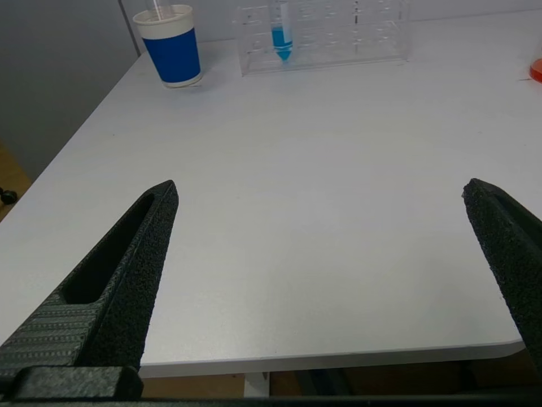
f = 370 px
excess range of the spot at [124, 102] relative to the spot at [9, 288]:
23.4 centimeters
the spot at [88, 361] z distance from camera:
6.9 centimeters
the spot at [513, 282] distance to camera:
8.9 centimeters
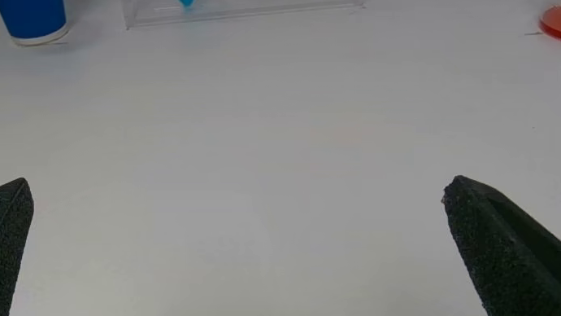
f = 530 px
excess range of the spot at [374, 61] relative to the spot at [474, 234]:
35.2 centimeters
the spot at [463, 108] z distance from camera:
40.6 centimeters
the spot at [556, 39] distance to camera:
49.4 centimeters
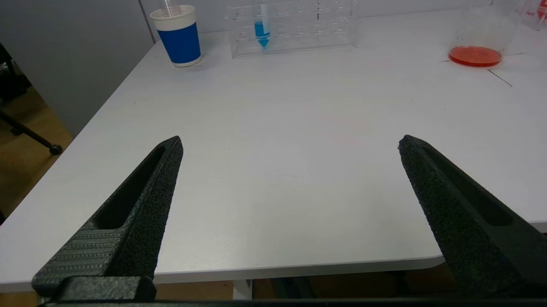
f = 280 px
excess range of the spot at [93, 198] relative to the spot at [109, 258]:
22.9 centimeters
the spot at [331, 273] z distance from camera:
22.1 centimeters
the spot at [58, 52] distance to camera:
77.5 centimeters
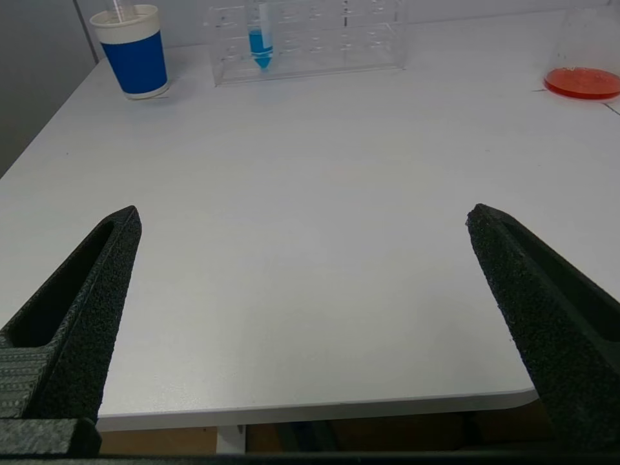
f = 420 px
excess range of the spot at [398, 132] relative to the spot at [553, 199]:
8.8 centimeters
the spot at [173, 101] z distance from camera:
50.6 centimeters
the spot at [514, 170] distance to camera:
36.4 centimeters
